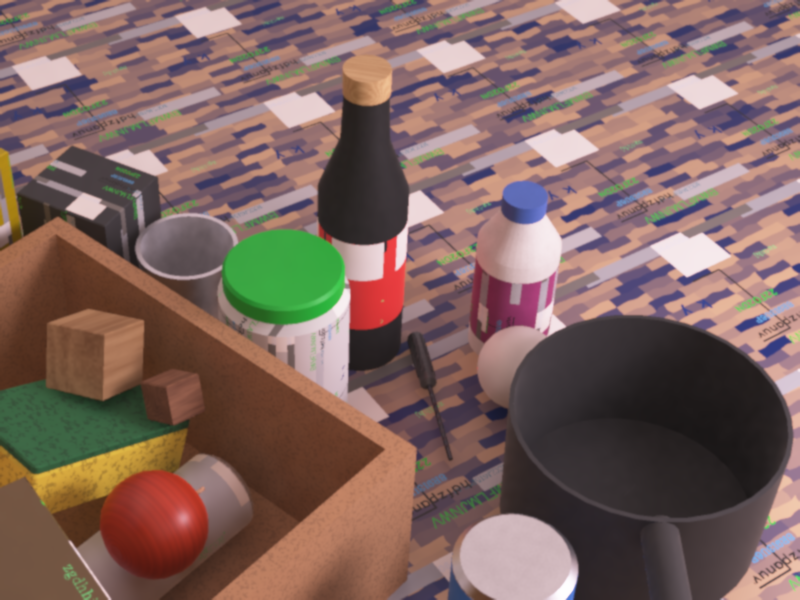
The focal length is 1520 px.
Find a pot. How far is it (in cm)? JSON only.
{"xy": [646, 455], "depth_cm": 100.4}
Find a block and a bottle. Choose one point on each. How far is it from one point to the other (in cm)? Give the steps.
Block: pixel (94, 354), depth ≈ 88.6 cm
Bottle: pixel (367, 213), depth ≈ 96.2 cm
Difference across the image ≈ 18.0 cm
Depth difference = 96.2 − 88.6 = 7.6 cm
Distance = √(difference across the image² + depth difference²) = √(18.0² + 7.6²) = 19.5 cm
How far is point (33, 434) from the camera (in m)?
0.860
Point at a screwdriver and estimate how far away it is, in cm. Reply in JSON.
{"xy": [426, 377], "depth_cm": 103.8}
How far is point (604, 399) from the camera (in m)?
1.015
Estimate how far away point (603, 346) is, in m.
0.981
